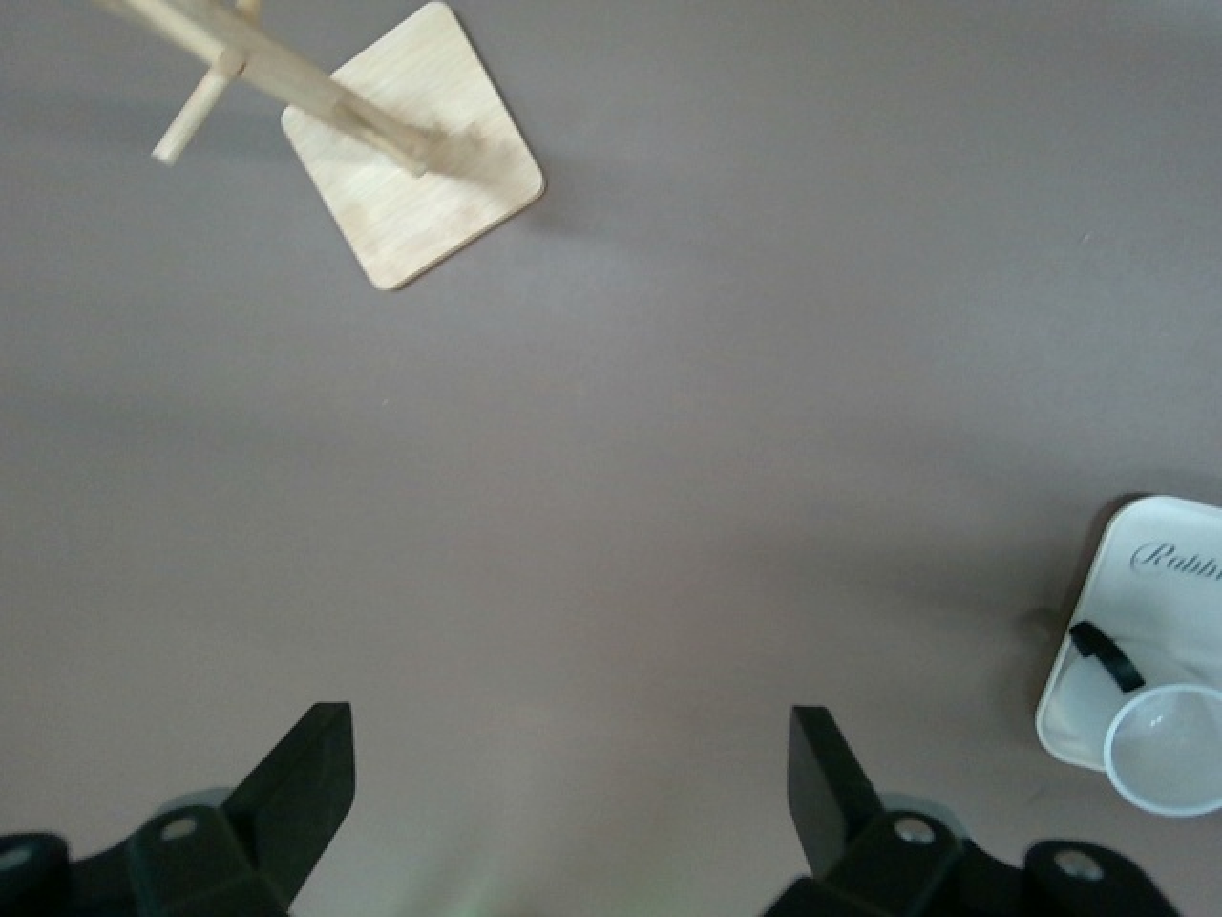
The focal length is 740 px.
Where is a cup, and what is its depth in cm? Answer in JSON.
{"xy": [1138, 744], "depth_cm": 55.6}
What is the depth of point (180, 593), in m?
0.676
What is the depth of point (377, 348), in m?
0.611
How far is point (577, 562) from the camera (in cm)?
61.9
